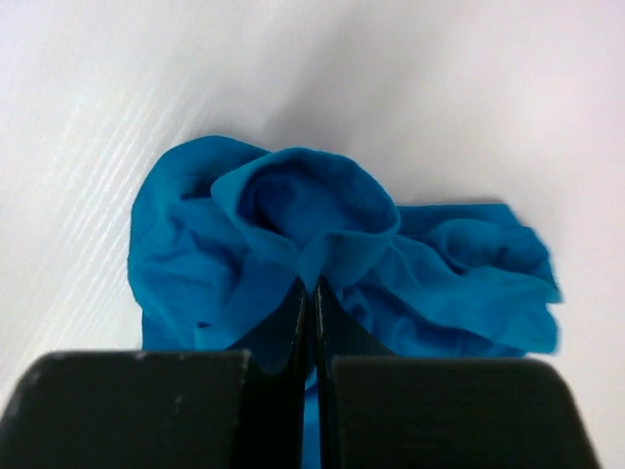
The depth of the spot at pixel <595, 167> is 8.6 inches.
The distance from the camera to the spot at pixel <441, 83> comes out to 8.0 inches.
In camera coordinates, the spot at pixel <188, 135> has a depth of 7.8 inches.
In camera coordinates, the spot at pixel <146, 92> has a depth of 7.6 inches.
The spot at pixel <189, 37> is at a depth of 7.4 inches.
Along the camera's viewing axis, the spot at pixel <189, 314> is 7.3 inches out.
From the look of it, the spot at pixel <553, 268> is 8.9 inches from the camera.
